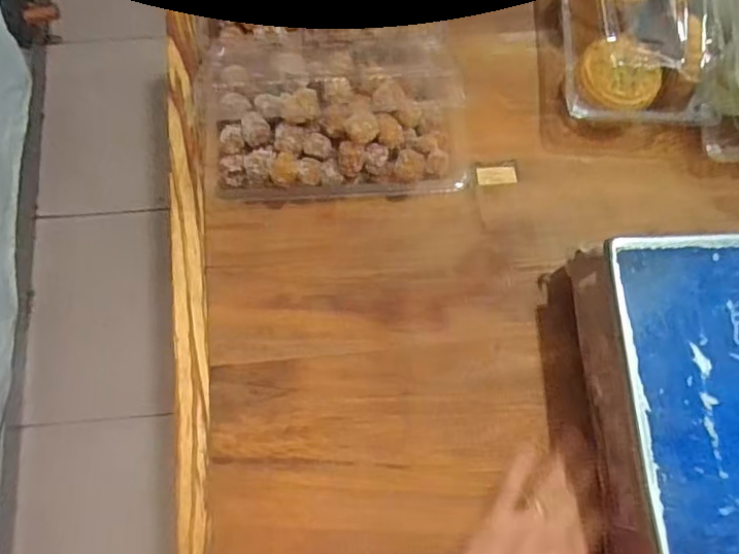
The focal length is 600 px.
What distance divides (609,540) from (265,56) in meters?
0.447

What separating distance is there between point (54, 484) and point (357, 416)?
91.3cm

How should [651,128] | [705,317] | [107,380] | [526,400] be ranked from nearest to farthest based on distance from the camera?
[705,317], [526,400], [651,128], [107,380]

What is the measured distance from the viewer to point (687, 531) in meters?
0.349

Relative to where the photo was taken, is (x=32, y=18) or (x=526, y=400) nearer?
(x=526, y=400)

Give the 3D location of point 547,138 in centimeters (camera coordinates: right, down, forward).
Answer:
(15.4, -12.0, 52.2)

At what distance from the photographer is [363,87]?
0.487 metres

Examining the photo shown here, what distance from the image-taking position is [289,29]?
50.2 centimetres

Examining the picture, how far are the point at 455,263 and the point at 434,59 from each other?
0.184m

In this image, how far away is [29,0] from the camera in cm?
109.8

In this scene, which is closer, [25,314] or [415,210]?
[415,210]

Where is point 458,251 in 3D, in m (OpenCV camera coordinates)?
(0.073, -0.021, 0.495)

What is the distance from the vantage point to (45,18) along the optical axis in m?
1.138

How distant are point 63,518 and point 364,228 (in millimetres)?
970

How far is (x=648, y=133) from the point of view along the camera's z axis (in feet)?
1.727

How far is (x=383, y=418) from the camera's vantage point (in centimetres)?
46.7

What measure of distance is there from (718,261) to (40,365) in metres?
1.141

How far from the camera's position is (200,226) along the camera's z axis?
0.500 meters

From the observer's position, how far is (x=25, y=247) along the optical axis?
1093mm

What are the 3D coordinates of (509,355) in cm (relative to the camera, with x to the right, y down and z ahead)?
(11.1, 6.2, 47.6)

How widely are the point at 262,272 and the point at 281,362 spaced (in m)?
0.075

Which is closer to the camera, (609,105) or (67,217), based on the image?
(609,105)

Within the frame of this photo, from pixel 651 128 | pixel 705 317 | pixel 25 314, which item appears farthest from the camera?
pixel 25 314
